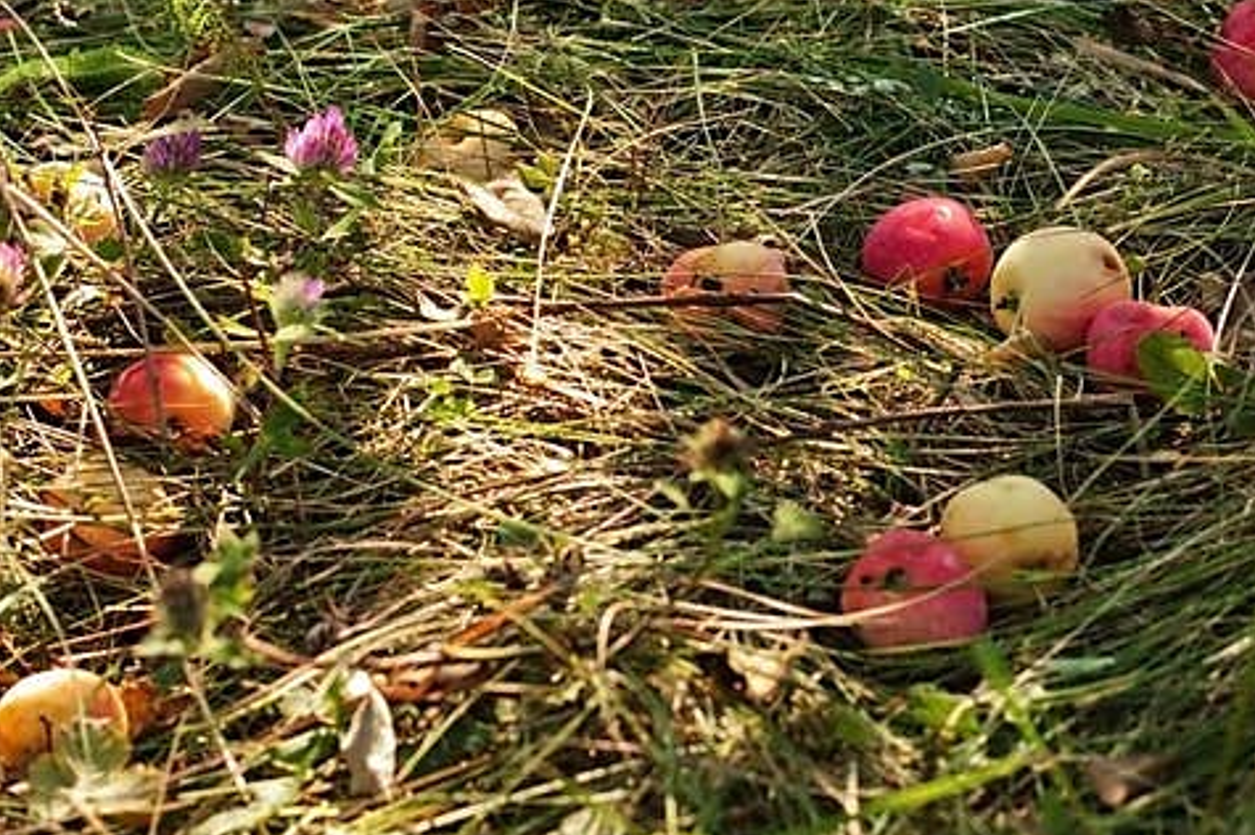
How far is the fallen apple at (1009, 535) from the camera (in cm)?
204.5
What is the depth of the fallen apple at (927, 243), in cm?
239.8
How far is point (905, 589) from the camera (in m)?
2.000
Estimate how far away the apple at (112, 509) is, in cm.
217.4
